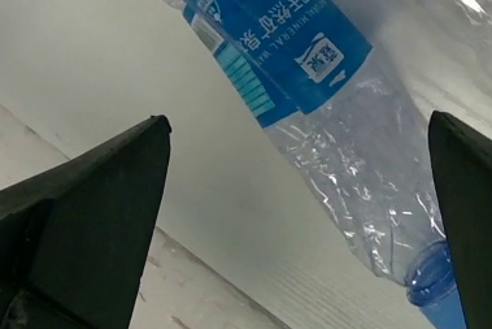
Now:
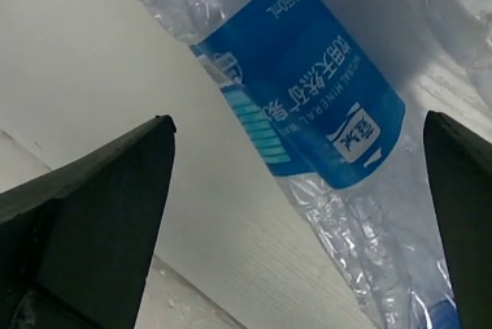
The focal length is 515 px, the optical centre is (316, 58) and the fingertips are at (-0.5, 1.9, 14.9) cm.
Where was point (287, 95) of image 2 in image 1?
[257, 24]
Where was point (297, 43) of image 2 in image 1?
out of view
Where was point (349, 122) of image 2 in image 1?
[314, 47]
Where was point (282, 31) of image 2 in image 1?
out of view
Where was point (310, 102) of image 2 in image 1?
[279, 29]
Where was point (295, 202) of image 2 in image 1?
[284, 150]
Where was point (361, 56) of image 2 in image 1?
[328, 1]
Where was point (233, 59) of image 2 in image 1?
out of view
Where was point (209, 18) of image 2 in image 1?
out of view
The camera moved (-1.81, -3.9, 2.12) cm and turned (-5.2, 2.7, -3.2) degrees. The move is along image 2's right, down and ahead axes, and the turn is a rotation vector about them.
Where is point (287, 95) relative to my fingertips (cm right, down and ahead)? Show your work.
In image 1: (257, 24)
Lens distortion: small
Without the rotation = (257, 24) rotated by (5.2, -2.7, 3.2) degrees = (235, -28)
Shift in y = -28 - 95 = -123 px
Pixels from centre = -28 - 58 = -86 px
Depth = (focal length * move down - pixels from centre * move ahead) / shift = (515 * (-3.9) - (-86) * 2.12) / (-123) = (-2008.5 - (-182.32)) / (-123) = -1826.18 / (-123) = 14.8 cm
Right of the camera = (x - centre x) * depth / focal length = (287 - 316) * 14.8 / 515 = -0.8 cm
Down from the camera = (y - centre y) * depth / focal length = (95 - 58) * 14.8 / 515 = 1.1 cm
Offset = (right, down, depth) - fingertips = (-0.8, 1.1, 14.8) - (-0.5, 1.9, 14.9) = (-0.3, -0.8, -0.1) cm
Between the fingers? maybe
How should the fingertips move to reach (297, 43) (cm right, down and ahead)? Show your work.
In image 1: out of view, so can't triangulate
Depth by eye ~ 15.3 cm
Right of the camera = (x - centre x) * depth / focal length = (297 - 316) * 15.3 / 515 = -0.6 cm
Down from the camera = (y - centre y) * depth / focal length = (43 - 58) * 15.3 / 515 = -0.4 cm
Offset = (right, down, depth) - fingertips = (-0.6, -0.4, 15.3) - (-0.5, 1.9, 14.9) = (-0.1, -2.3, 0.4) cm
Between the fingers? no
